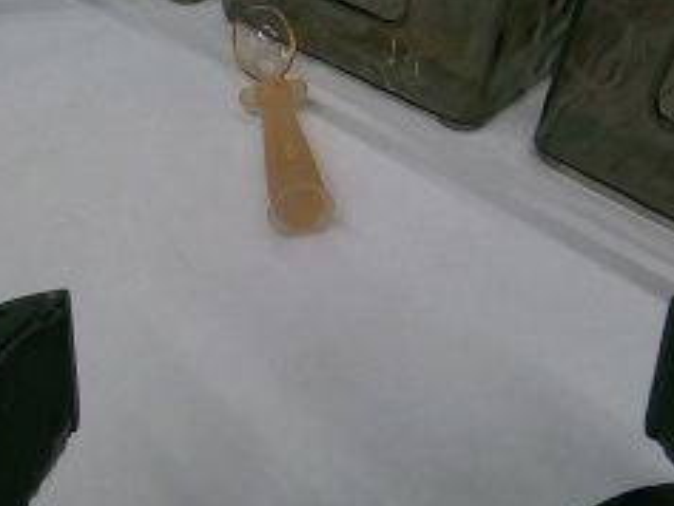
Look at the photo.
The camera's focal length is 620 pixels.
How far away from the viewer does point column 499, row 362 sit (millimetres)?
166 mm.
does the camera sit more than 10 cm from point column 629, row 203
Yes.
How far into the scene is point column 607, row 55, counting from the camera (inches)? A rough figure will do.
8 in.
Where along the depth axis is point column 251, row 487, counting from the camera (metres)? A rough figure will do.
0.14 m.
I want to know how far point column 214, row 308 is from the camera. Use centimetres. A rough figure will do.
18 cm.
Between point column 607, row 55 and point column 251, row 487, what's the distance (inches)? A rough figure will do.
6 in.
